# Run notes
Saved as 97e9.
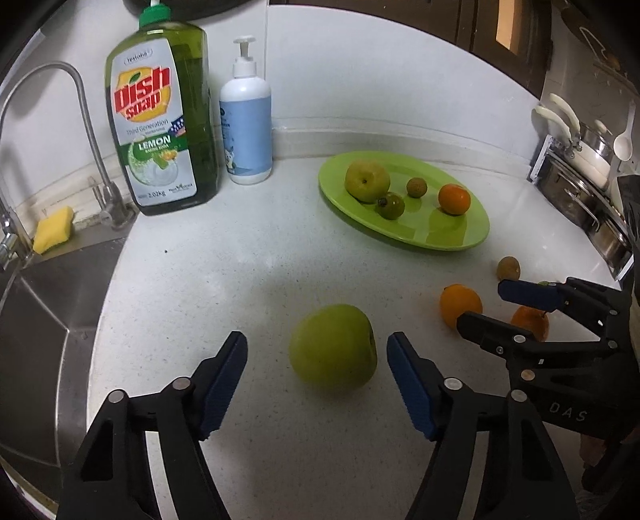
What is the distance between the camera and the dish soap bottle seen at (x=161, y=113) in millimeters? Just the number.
159

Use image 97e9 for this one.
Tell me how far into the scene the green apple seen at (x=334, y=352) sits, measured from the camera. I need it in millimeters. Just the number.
110

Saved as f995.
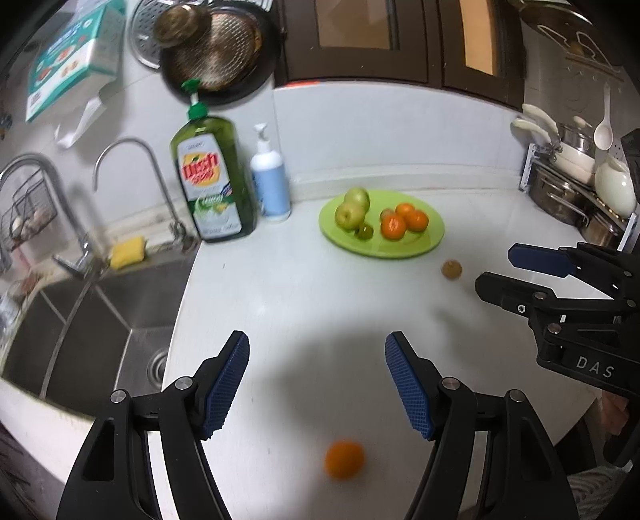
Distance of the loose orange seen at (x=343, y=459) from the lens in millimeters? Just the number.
168

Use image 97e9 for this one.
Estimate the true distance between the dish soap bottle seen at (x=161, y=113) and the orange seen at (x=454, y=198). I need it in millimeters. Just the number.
326

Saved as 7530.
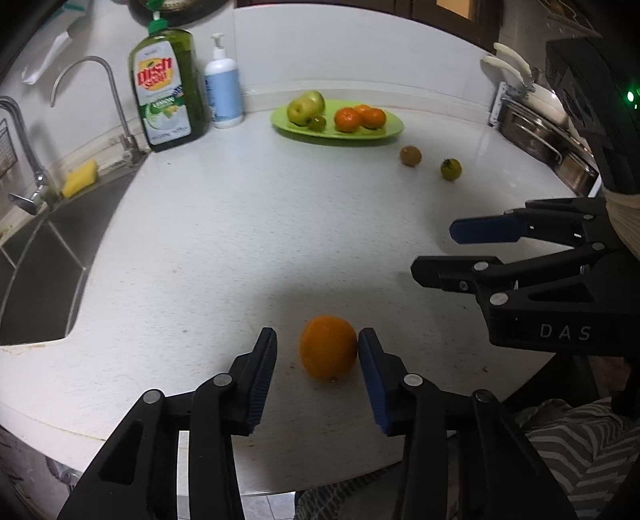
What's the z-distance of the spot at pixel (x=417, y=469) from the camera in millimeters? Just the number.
40

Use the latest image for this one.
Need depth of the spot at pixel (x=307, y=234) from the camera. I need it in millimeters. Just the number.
203

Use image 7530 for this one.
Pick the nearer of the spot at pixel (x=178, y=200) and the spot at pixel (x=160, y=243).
spot at pixel (x=160, y=243)

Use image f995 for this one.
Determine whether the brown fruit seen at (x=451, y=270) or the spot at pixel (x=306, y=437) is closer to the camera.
spot at pixel (x=306, y=437)

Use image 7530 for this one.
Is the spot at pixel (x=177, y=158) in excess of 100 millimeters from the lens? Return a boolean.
True

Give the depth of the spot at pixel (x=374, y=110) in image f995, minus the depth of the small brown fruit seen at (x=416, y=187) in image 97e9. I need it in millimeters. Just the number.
142

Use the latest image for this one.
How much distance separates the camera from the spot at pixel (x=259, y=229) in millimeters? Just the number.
205

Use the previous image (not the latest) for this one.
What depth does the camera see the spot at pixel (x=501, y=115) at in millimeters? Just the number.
417

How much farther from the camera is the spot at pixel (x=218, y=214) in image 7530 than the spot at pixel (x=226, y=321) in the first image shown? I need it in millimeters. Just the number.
53

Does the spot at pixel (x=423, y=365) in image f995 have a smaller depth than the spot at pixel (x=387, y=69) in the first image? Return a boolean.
True

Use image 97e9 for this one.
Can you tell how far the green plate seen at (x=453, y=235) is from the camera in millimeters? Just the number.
231

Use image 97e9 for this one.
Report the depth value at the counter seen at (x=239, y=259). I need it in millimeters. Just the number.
204

